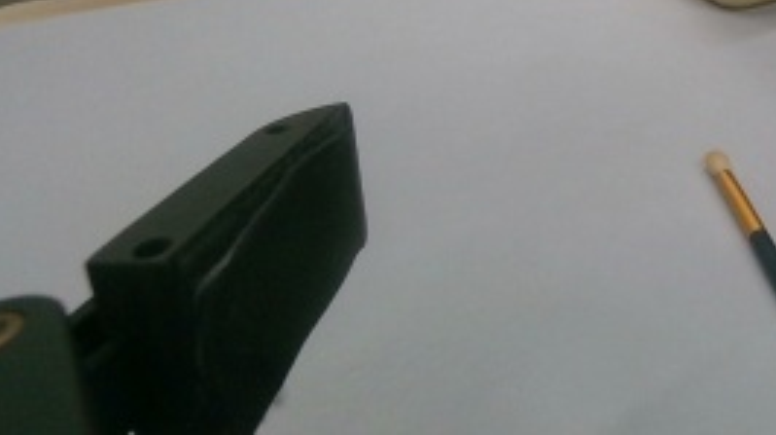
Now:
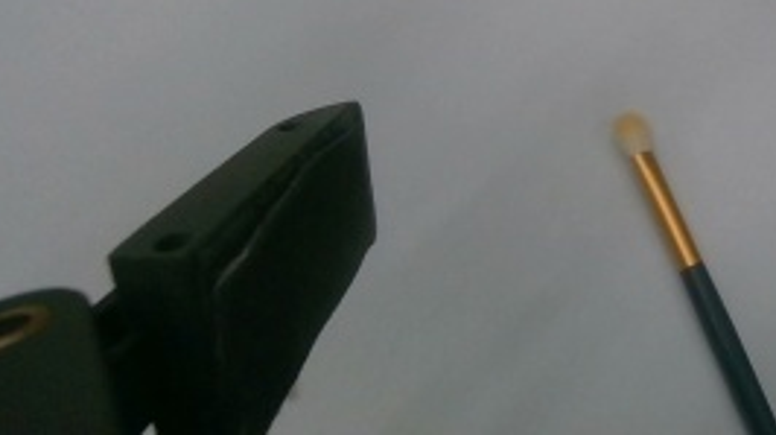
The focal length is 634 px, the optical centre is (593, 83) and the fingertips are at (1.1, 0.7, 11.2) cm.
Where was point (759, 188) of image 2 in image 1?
out of view
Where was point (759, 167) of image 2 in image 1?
out of view
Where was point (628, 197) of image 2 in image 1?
[710, 197]
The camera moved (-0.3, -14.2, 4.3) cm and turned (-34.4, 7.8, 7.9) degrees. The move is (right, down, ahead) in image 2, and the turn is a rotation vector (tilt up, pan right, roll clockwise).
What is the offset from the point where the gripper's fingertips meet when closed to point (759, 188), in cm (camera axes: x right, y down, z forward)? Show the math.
Same point in image 1: out of view, so can't triangulate
Estimated depth ≈ 19.2 cm
Right of the camera = (x − centre x) × depth ÷ focal length = (759 − 593) × 19.2 ÷ 634 = 5.0 cm
Down from the camera = (y − centre y) × depth ÷ focal length = (188 − 83) × 19.2 ÷ 634 = 3.2 cm
From the fingertips = (right, down, depth) − fingertips = (5.0, 3.2, 19.2) − (1.1, 0.7, 11.2) = (3.9, 2.5, 8.0) cm
If I closed now, would that point be between the fingertips? no
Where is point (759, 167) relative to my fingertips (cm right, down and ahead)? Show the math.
Same point in image 1: out of view, so can't triangulate
Estimated depth ≈ 19.5 cm
Right of the camera = (x − centre x) × depth ÷ focal length = (759 − 593) × 19.5 ÷ 634 = 5.1 cm
Down from the camera = (y − centre y) × depth ÷ focal length = (167 − 83) × 19.5 ÷ 634 = 2.6 cm
From the fingertips = (right, down, depth) − fingertips = (5.1, 2.6, 19.5) − (1.1, 0.7, 11.2) = (4.0, 1.9, 8.3) cm
If I closed now, would that point be between the fingertips? no
